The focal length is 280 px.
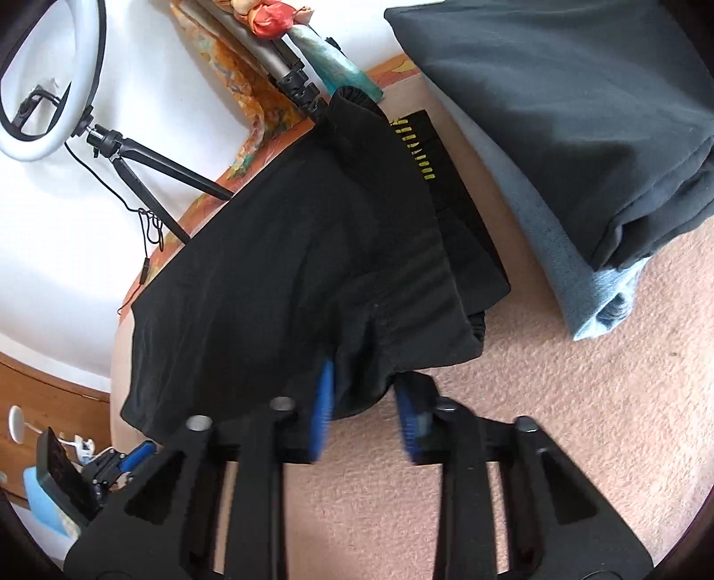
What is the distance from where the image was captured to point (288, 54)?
0.590 feet

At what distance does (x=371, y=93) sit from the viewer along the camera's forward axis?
0.206 meters

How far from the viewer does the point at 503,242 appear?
11.7 cm

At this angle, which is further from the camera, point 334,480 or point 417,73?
point 417,73

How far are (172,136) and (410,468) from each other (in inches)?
17.41

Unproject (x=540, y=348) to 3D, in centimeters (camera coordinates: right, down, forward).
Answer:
(7.6, 2.5, 9.3)

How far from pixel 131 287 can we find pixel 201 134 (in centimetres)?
34.2

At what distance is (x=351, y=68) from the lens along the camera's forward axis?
0.613 feet

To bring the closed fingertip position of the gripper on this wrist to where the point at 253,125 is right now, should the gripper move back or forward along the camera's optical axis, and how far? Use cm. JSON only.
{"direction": "forward", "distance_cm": 15.1}

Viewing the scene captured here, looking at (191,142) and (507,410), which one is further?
(191,142)

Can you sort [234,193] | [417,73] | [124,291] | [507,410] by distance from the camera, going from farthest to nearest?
1. [124,291]
2. [234,193]
3. [417,73]
4. [507,410]

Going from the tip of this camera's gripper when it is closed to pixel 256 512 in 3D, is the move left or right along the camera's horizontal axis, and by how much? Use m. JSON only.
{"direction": "left", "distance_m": 0.020}

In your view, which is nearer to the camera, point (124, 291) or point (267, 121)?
point (267, 121)

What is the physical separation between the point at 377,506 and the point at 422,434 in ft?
0.204

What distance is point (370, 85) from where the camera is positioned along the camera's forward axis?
0.201m

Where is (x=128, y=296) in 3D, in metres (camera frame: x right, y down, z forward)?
(-0.462, 0.020, 0.418)

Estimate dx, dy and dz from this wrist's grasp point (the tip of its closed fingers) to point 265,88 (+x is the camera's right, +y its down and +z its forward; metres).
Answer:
(-0.106, -0.264, 0.115)

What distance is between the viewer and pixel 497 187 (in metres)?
0.126

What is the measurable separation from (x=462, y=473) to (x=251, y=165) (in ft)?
1.150

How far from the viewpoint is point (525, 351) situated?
0.096m

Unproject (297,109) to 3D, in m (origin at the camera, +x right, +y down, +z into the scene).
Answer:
(-0.071, -0.213, 0.278)

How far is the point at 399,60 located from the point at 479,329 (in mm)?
319

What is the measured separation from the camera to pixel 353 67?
7.34 inches

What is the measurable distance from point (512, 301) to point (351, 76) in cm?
22.3

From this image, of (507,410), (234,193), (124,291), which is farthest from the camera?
(124,291)

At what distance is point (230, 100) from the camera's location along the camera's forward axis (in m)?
0.270

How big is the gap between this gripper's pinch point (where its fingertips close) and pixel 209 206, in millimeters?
320
